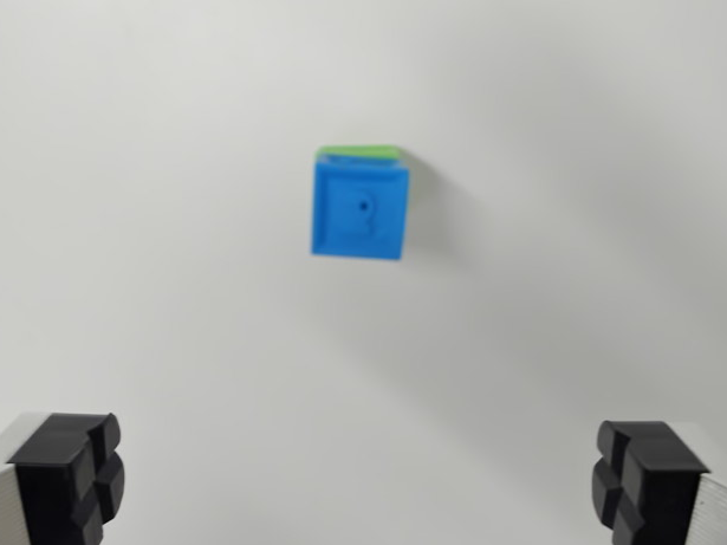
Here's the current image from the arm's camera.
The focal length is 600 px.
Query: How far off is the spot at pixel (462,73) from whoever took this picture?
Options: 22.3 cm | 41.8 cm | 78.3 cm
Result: 41.8 cm
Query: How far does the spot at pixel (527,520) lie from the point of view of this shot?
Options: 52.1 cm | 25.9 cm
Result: 52.1 cm
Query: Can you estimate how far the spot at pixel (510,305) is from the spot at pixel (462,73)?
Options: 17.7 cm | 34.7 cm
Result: 17.7 cm
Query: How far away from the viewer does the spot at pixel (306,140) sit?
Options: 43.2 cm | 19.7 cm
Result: 43.2 cm
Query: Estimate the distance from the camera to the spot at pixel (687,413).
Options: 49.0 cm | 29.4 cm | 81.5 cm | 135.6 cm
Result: 49.0 cm
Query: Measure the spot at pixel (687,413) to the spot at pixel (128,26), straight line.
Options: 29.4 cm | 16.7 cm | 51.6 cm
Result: 51.6 cm
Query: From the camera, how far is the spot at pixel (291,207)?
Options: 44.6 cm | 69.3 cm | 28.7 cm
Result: 44.6 cm
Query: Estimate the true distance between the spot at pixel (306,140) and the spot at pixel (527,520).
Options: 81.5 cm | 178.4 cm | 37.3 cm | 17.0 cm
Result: 37.3 cm
